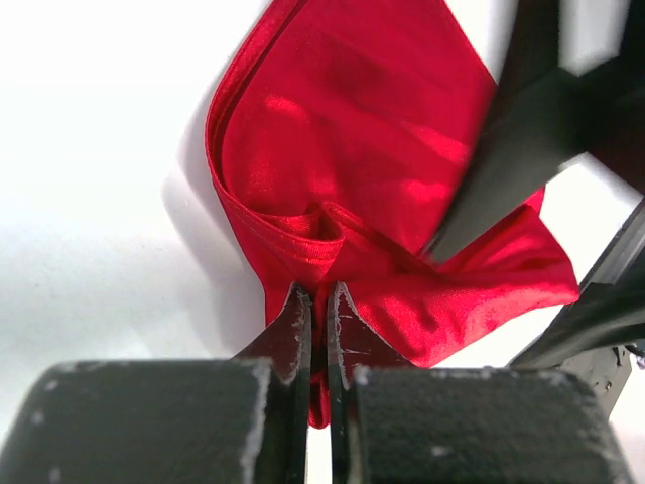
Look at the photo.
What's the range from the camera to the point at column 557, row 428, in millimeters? 29 millimeters
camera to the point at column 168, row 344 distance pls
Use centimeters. 13.9 centimeters
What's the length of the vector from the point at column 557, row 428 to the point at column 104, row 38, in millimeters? 150 millimeters
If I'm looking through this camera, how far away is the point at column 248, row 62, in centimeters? 15.2 centimeters
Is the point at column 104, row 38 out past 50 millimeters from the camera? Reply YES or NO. YES
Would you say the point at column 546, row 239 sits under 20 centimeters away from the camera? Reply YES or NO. NO
